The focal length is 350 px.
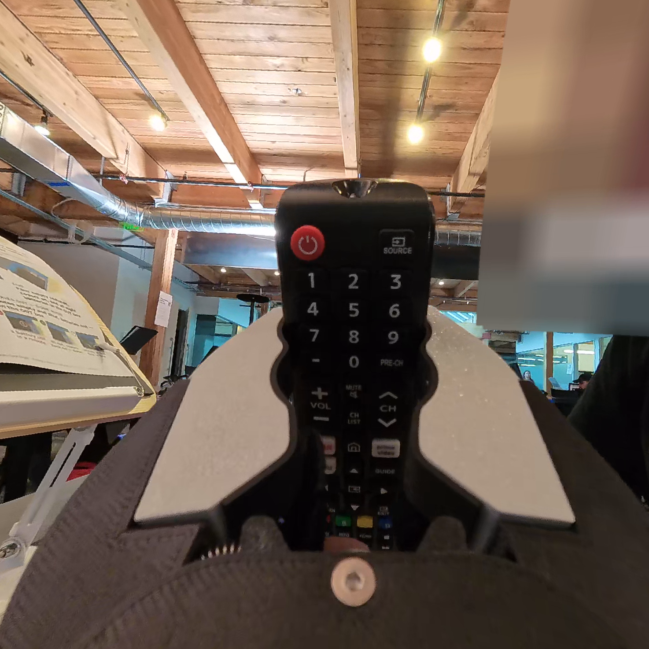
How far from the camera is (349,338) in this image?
10.9 cm

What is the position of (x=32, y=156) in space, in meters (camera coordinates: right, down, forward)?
(-2.410, -1.399, 3.271)

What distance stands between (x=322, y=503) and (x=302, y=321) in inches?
2.40

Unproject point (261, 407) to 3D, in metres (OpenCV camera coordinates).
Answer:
(-0.014, 0.019, 0.083)

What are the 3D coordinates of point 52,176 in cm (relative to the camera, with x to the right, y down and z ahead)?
(-245.3, -134.8, 355.0)

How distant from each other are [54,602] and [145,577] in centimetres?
1.2

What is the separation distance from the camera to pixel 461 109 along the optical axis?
3167 mm

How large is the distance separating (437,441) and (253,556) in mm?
40

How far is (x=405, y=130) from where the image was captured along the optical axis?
352.1 cm

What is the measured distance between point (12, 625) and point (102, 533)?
0.013 metres

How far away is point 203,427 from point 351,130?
3.435 metres

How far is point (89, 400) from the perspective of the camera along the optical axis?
331mm

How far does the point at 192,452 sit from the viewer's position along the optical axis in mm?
74

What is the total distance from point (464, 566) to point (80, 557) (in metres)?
0.059

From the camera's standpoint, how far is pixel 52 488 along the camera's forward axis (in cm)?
37.1

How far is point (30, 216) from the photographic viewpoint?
209.50 inches

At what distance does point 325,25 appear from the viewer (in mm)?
2624

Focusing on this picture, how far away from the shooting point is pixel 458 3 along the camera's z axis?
2333mm
